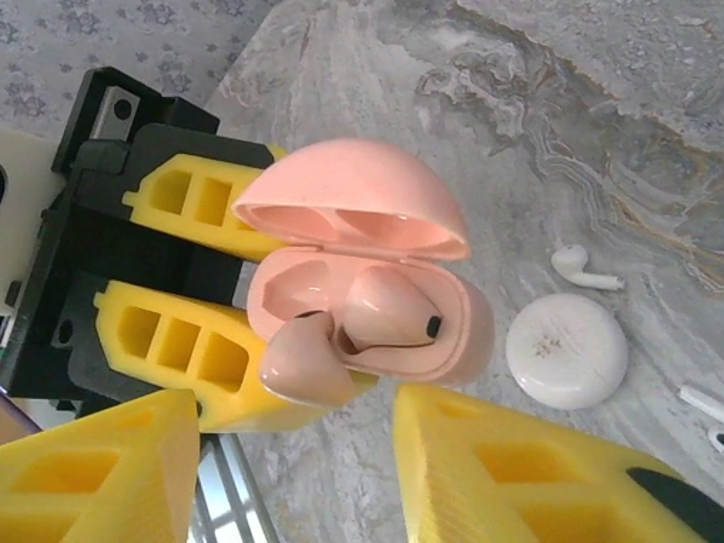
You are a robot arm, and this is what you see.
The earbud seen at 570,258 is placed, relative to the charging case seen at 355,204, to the right in this shot.
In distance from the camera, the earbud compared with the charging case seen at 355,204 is farther.
